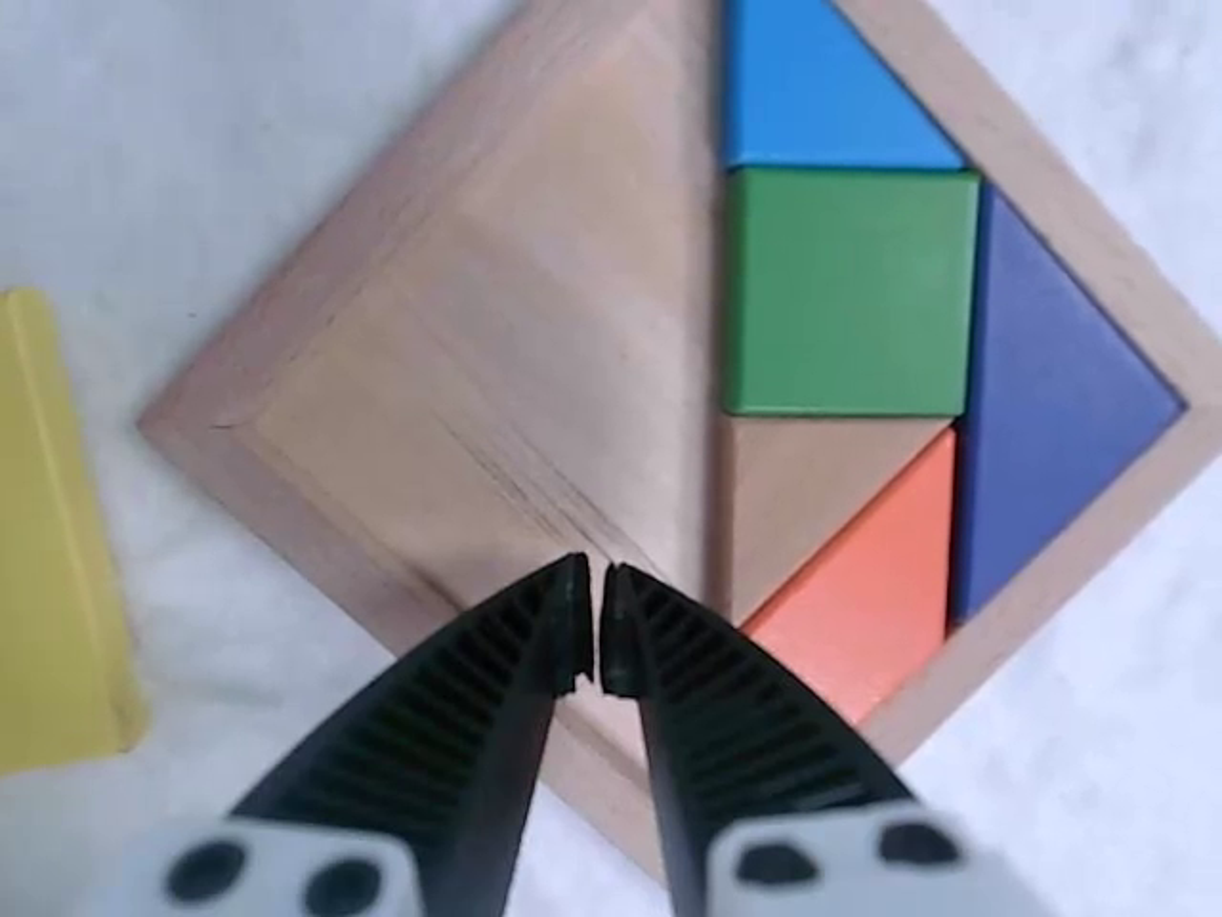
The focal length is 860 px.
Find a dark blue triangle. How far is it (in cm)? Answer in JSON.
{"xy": [1060, 402], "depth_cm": 13.0}
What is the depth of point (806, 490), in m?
0.129
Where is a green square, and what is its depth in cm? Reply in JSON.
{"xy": [844, 287], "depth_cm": 12.5}
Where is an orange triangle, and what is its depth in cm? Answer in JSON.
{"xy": [860, 593], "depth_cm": 13.1}
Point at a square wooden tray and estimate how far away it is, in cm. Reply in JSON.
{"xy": [401, 344], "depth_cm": 12.8}
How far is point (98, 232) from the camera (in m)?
0.125
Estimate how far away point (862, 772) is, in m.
0.084
